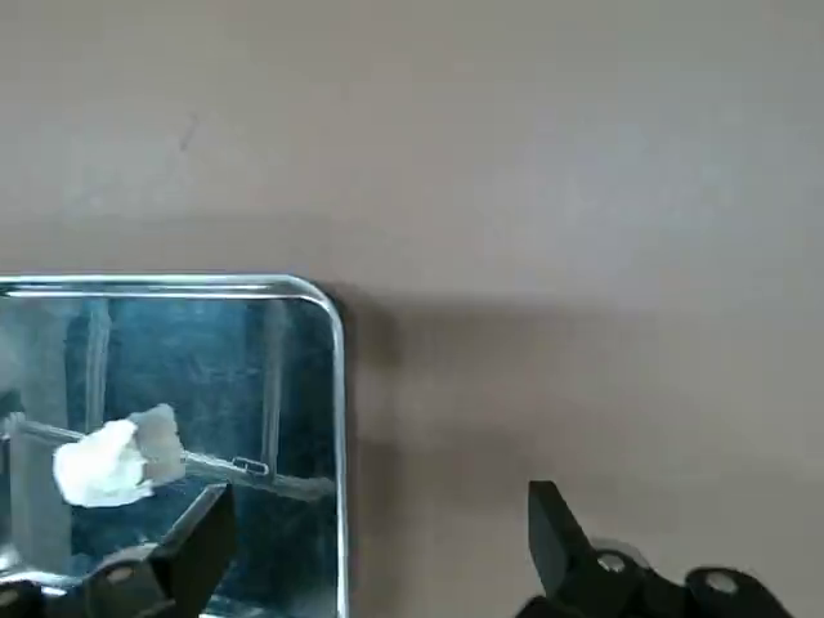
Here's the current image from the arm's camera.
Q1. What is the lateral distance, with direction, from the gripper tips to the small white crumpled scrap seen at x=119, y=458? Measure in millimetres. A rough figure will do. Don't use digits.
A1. One hundred forty-six millimetres to the left

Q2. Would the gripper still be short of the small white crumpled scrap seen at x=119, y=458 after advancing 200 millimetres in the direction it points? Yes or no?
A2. No

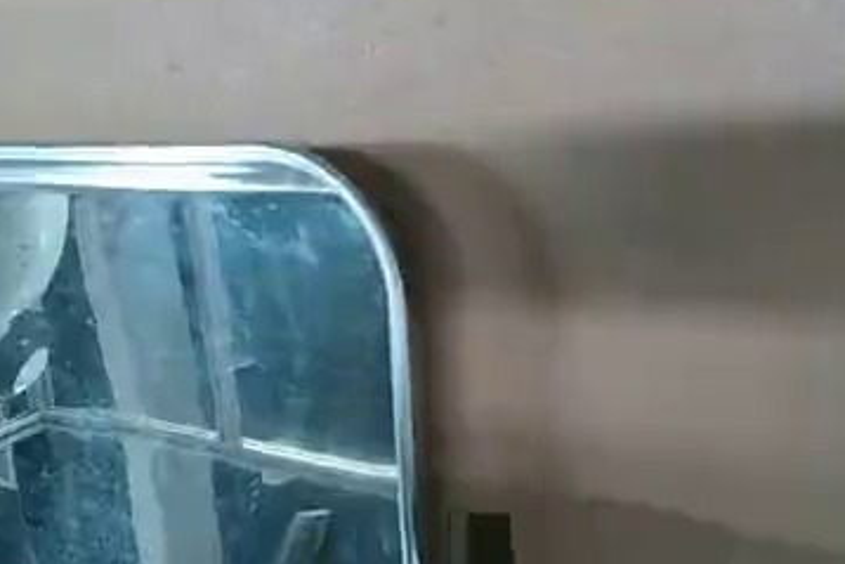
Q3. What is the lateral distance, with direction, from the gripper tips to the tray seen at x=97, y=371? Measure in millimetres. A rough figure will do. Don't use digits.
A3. Seventy-eight millimetres to the left

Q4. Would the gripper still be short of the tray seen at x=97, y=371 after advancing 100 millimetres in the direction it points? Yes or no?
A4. No

